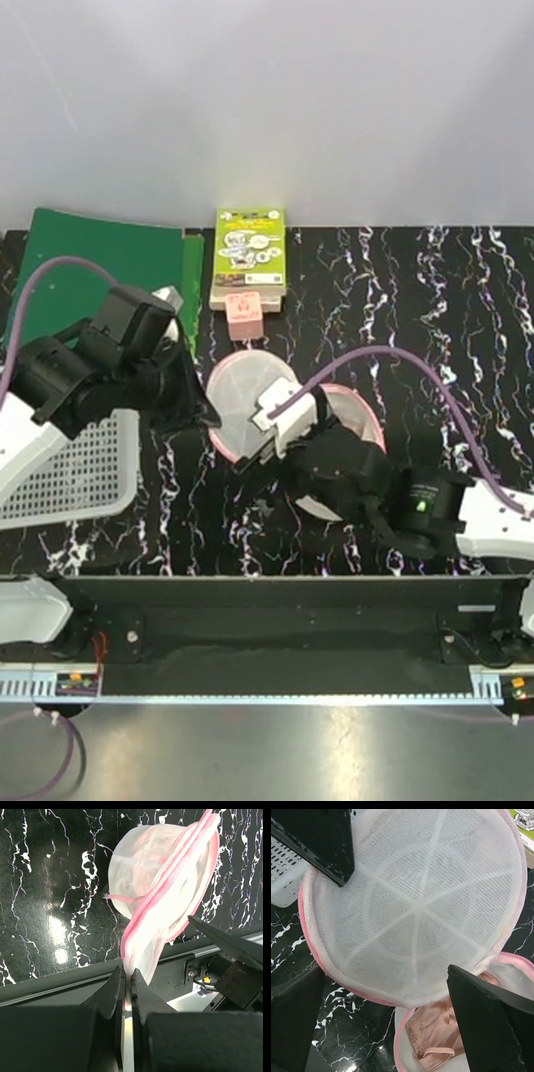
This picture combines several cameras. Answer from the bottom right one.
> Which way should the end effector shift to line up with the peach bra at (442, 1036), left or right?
right
